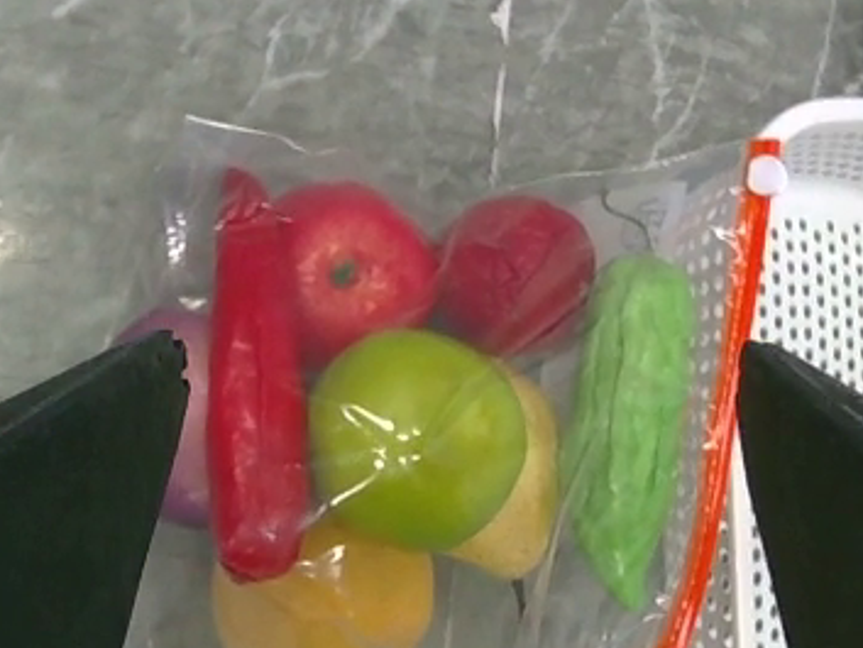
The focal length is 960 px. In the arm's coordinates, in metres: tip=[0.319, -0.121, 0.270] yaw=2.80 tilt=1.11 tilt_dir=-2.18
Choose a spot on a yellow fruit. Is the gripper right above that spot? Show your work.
Yellow fruit: pixel (509, 546)
Spot straight below the gripper: (220, 377)
Offset right in the picture: about 0.117 m
Offset up in the picture: about -0.060 m
Picture right, in the arm's axes = (cos(yaw), sin(yaw)) = (cos(2.80), sin(2.80)) = (-0.942, 0.335)
Picture up, in the arm's axes = (-sin(yaw), cos(yaw)) = (-0.335, -0.942)
Move = offset right * picture right + offset up * picture up = 0.117 * (-0.942, 0.335) + (-0.060) * (-0.335, -0.942) = (-0.090, 0.096) m
Target = tip + move = (0.319, -0.121) + (-0.090, 0.096) = (0.229, -0.025) m
Length of the move = sqrt((-0.090)^2 + 0.096^2) = 0.132 m
Lined up (within 0.02 m)? 0.132 >= 0.02, so no
